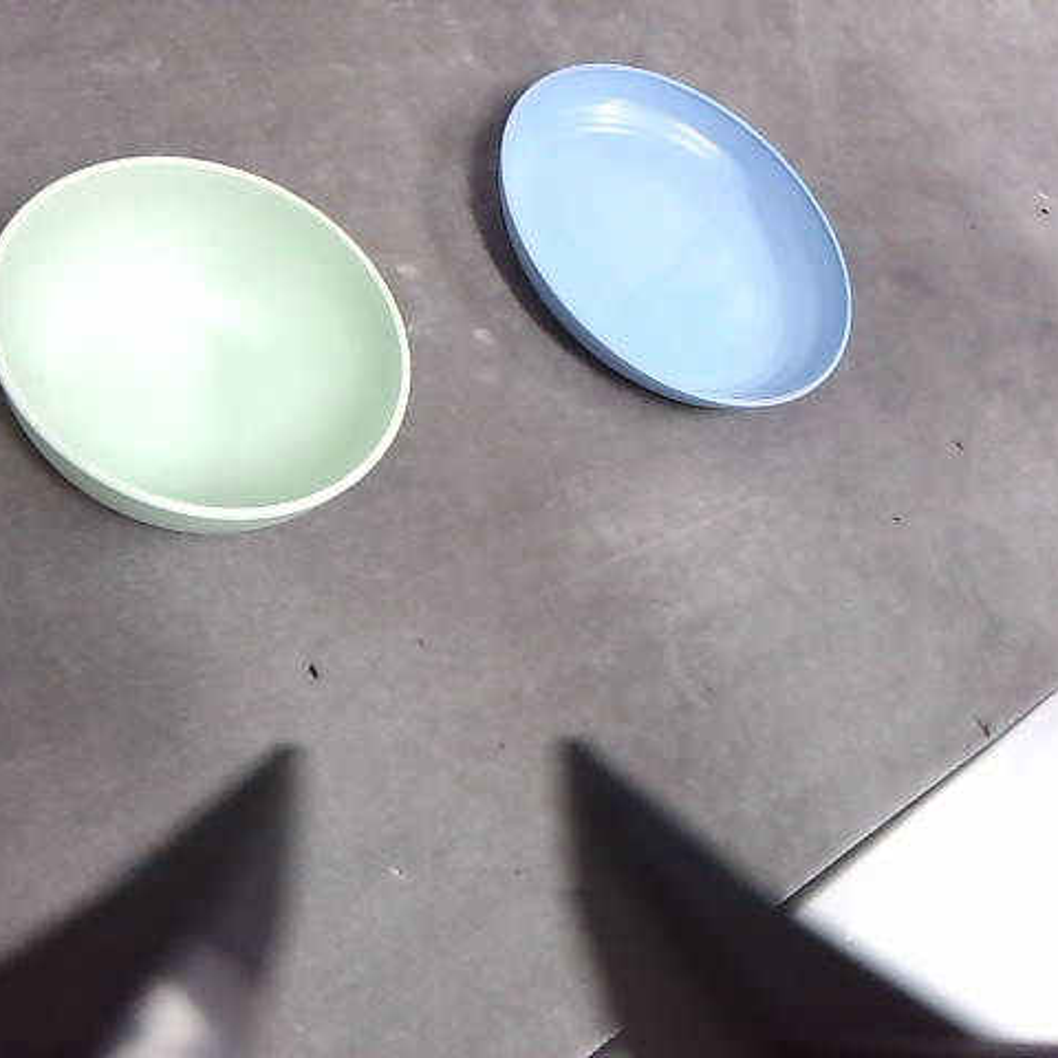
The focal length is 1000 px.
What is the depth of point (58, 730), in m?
0.309
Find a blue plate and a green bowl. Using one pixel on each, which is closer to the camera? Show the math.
Blue plate: pixel (675, 234), depth ≈ 51.5 cm
Green bowl: pixel (197, 338), depth ≈ 37.4 cm
Comparison: 37.4 < 51.5
Closer: green bowl
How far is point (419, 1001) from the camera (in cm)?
31.8
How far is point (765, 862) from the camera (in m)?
0.389
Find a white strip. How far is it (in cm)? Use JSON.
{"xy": [1010, 884], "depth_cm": 43.3}
